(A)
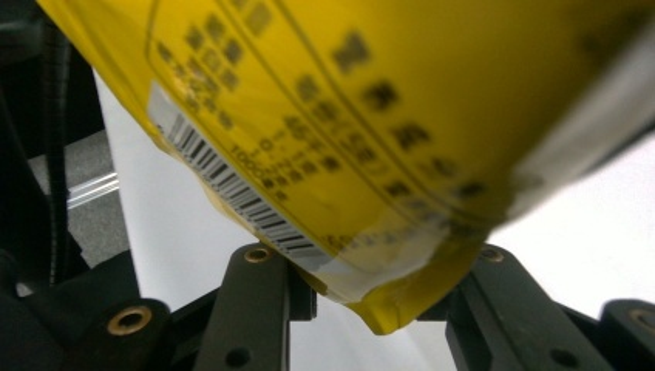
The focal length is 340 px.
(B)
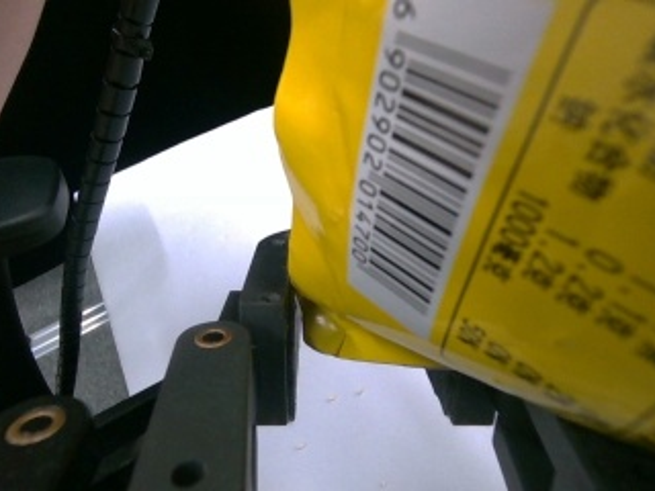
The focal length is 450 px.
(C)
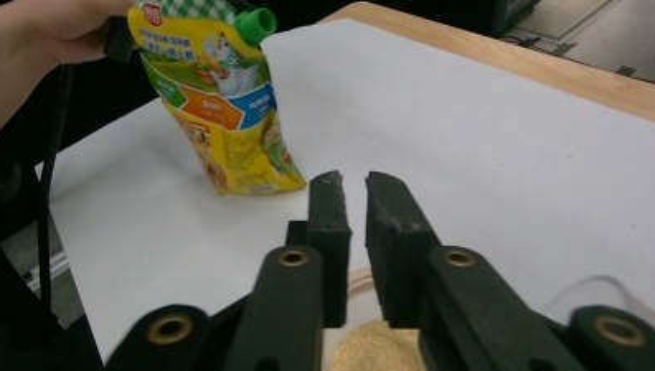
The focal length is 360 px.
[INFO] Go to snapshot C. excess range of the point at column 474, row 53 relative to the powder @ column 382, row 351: 270 mm
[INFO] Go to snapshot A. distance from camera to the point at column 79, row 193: 1106 mm
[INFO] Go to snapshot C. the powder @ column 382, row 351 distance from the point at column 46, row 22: 391 mm
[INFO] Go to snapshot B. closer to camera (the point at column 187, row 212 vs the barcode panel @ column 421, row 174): the barcode panel @ column 421, row 174
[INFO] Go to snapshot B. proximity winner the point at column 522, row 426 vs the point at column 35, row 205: the point at column 522, row 426
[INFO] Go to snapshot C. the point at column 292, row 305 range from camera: 60 mm
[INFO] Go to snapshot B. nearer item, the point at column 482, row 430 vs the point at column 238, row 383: the point at column 238, row 383
